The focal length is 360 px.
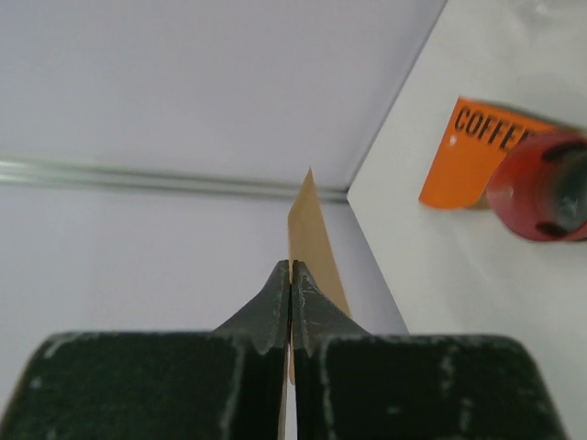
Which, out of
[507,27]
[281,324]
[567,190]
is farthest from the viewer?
[507,27]

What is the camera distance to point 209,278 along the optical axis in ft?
1.80

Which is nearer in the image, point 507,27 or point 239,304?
point 507,27

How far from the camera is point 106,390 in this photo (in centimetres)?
3.1

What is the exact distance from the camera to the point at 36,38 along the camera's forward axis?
0.44m

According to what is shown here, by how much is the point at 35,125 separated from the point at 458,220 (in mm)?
606

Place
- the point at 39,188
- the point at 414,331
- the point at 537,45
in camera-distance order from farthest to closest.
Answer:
1. the point at 39,188
2. the point at 414,331
3. the point at 537,45

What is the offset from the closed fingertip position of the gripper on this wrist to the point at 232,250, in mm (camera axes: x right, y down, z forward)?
(-105, 29, 447)

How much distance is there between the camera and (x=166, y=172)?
62.8cm

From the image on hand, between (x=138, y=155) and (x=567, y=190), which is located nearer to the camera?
(x=567, y=190)

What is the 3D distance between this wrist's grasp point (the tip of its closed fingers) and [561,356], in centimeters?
32.7

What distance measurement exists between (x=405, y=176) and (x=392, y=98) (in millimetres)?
150

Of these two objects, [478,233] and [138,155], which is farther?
[138,155]

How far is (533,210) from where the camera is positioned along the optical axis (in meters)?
0.25

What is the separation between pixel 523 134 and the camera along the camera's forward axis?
0.32 m

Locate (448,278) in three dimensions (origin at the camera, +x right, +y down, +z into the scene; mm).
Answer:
(197, 72, 463)

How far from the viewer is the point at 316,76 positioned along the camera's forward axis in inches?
21.79

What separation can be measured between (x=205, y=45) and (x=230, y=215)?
0.925ft

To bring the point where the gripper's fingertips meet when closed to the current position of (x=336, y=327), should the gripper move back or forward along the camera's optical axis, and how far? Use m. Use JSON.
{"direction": "back", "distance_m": 0.070}

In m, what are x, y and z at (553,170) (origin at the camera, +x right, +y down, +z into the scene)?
(0.182, -0.037, 0.251)

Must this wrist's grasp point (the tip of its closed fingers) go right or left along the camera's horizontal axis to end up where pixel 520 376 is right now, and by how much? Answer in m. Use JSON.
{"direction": "right", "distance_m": 0.022}

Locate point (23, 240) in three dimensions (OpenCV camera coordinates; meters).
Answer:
(-0.385, 0.025, 0.499)

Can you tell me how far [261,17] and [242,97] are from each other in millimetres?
119

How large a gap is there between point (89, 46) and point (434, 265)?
53.7cm

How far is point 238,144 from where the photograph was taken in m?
0.62

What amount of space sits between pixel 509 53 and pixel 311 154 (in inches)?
13.80

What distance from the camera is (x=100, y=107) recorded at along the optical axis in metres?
0.52
